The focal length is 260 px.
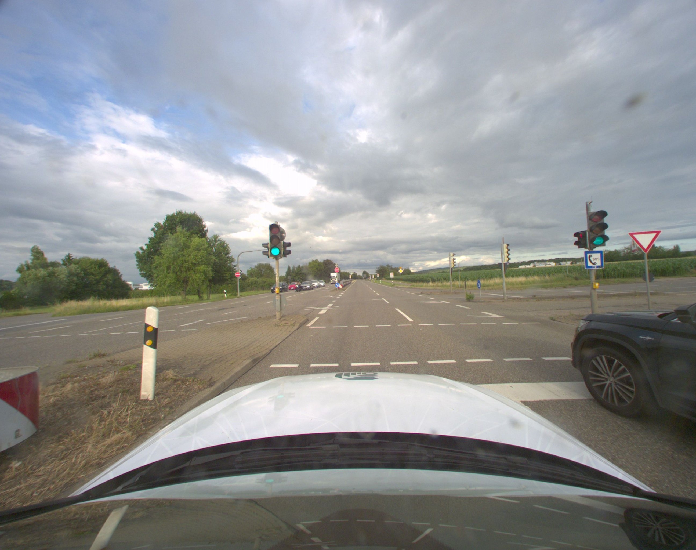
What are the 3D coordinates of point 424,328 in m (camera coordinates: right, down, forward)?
(2.13, 1.61, 7.75)

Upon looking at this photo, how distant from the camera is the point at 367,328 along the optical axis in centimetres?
789

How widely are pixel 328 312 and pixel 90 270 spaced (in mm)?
99073

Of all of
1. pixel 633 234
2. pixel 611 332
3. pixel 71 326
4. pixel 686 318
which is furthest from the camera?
pixel 71 326

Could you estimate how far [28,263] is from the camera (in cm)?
6382

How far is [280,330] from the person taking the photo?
762cm

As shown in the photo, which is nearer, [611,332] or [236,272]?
[611,332]

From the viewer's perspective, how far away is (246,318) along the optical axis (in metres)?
10.7

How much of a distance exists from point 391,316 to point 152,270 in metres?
33.7

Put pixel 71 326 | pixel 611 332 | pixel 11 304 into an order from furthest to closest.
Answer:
pixel 11 304, pixel 71 326, pixel 611 332

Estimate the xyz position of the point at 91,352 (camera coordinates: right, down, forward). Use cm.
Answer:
(-637, 190, 635)

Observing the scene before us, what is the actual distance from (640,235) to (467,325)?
22.4 feet

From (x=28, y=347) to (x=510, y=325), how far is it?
14305 mm

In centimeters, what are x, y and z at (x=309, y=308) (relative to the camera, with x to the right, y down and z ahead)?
(-231, 183, 1370)

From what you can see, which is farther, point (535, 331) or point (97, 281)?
point (97, 281)

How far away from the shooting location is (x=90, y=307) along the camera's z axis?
864 inches

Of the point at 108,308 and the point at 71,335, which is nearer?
the point at 71,335

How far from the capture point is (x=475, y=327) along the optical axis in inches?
307

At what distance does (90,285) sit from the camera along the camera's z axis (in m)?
74.4

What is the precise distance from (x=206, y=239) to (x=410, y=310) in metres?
34.7

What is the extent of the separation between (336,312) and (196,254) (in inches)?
1006

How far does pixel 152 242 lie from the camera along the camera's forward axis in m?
32.3

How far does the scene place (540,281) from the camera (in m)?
31.3
